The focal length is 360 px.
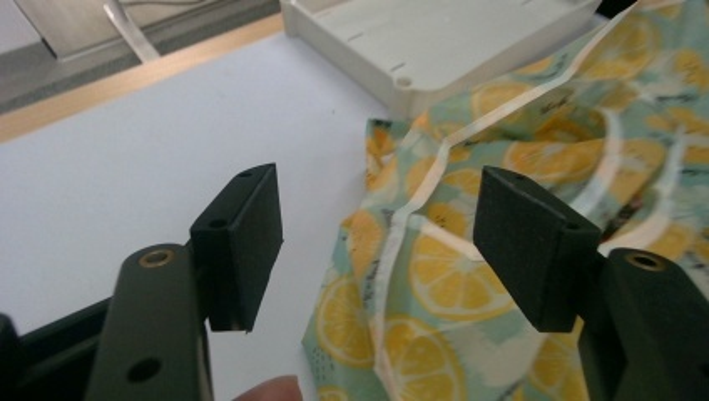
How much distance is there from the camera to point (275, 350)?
8.10 inches

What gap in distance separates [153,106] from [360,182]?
194 millimetres

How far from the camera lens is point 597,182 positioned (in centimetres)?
16.0

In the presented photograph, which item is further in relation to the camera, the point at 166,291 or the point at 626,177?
the point at 626,177

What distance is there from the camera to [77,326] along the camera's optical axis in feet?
0.218

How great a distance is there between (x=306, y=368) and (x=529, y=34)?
13.21 inches

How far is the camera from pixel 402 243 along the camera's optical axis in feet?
0.567

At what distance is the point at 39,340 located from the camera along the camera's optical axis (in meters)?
0.062

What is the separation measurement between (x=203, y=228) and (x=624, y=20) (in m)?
0.302

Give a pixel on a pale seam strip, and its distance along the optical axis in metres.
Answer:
(415,201), 0.189 metres

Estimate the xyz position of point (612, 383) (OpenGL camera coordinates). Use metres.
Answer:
(0.046, -0.032, -0.063)

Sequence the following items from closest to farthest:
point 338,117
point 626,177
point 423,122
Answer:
1. point 626,177
2. point 423,122
3. point 338,117

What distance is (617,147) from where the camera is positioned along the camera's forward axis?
0.172 m

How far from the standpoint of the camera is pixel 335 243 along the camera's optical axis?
0.807 feet

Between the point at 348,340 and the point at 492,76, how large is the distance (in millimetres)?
270

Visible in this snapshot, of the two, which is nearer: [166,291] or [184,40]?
[166,291]

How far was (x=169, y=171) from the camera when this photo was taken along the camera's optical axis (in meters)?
0.272

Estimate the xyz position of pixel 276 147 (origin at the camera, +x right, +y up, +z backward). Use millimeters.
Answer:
(-61, 42, -290)
